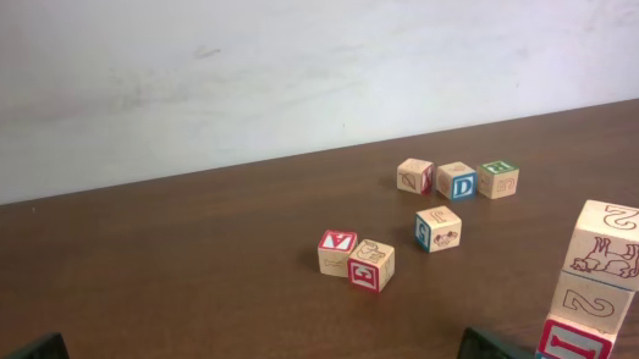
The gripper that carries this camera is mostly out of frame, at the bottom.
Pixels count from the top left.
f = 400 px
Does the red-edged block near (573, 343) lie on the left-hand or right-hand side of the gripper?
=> right
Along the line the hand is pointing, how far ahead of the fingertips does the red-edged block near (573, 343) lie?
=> I'd say 9.3 centimetres.
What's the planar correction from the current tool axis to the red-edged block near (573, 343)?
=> Move the gripper 17.1 centimetres to the right and 8.9 centimetres down.
